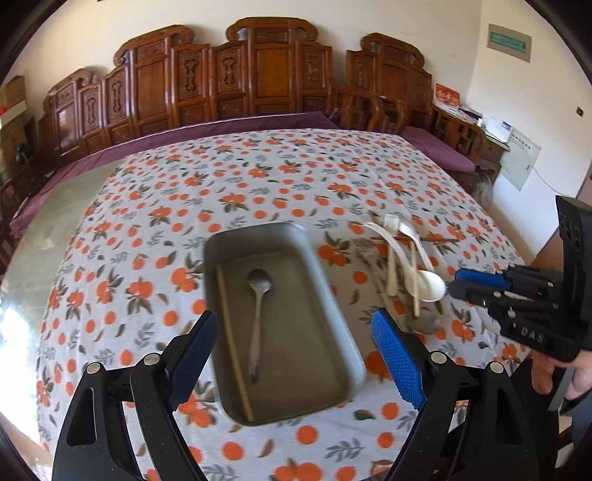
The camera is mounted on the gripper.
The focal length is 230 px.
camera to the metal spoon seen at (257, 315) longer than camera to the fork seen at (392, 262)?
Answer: No
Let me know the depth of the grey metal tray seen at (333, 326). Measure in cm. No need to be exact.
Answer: Roughly 22 centimeters
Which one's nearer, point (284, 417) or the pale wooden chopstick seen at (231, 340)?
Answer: Point (284, 417)
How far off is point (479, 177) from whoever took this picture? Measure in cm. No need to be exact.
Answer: Roughly 125 centimeters
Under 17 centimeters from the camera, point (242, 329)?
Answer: No
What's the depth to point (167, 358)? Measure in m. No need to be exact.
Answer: Roughly 0.07 meters
